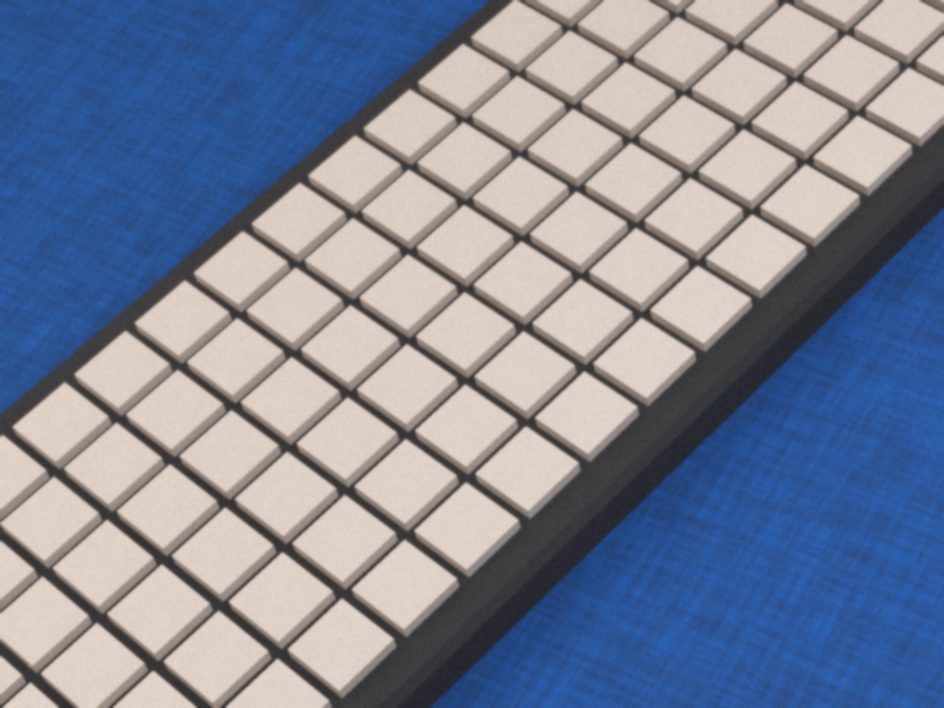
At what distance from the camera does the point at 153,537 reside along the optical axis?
56.7 centimetres

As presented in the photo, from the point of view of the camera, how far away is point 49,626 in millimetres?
557

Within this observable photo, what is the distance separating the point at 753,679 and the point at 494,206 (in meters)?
0.14

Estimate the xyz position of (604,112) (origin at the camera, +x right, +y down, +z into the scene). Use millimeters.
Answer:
(32, -58, 623)

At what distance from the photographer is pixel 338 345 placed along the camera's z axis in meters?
0.59

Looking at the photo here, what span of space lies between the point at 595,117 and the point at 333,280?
7.7 cm

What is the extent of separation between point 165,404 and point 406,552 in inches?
2.89

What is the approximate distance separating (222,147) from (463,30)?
2.70 inches

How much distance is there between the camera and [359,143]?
630 mm

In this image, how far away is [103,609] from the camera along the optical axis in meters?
0.56

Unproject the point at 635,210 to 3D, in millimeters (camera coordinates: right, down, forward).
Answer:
(38, -33, 602)

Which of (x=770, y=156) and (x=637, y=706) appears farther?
(x=770, y=156)

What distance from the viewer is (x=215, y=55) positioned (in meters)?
0.68

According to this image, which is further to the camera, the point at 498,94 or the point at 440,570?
the point at 498,94

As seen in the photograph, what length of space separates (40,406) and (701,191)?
16.1cm

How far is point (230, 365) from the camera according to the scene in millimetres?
594

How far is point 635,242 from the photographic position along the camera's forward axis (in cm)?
59.6

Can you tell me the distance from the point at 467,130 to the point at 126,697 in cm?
16.8

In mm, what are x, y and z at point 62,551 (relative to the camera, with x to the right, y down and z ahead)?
(-90, 44, 571)

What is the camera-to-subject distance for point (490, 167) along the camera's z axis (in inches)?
24.34
